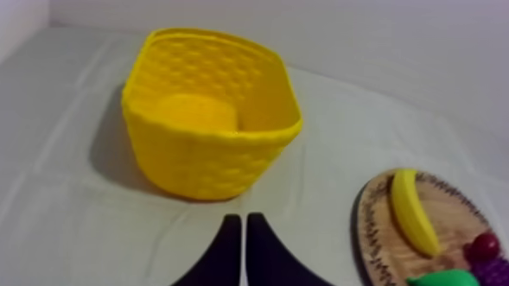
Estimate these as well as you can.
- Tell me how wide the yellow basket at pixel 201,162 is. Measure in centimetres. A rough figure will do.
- 18 cm
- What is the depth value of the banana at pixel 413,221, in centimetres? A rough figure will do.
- 41 cm
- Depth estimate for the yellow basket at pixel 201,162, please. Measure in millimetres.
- 335 mm
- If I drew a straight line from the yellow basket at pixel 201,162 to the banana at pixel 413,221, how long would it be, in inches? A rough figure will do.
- 12 in
